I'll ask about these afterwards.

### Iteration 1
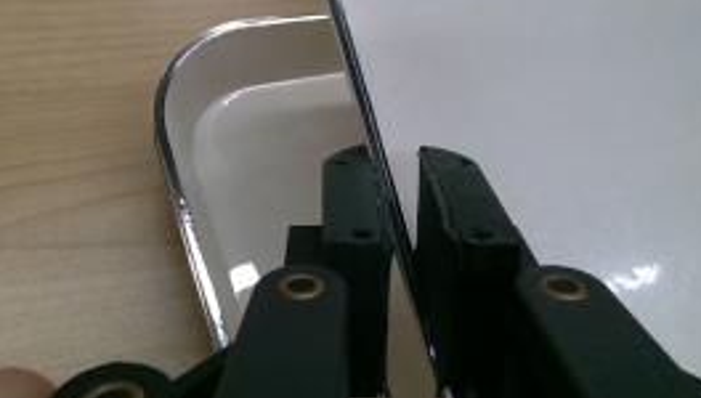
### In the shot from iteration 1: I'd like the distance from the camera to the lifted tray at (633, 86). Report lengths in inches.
6.4


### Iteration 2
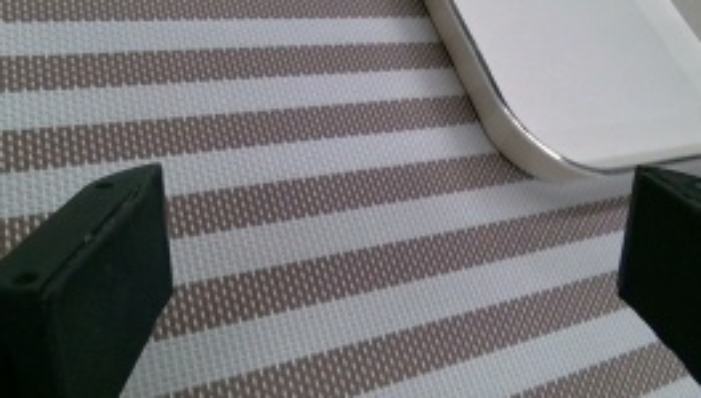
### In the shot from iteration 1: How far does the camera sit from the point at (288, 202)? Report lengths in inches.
6.0

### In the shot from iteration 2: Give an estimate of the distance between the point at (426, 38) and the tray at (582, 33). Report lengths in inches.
3.0

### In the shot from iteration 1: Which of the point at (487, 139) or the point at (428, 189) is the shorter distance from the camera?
point at (428, 189)

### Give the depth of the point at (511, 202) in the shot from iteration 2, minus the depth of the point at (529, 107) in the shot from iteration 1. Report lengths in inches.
1.1

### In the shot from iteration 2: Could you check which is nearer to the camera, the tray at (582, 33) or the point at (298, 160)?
point at (298, 160)

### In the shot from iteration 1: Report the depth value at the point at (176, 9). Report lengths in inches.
6.8

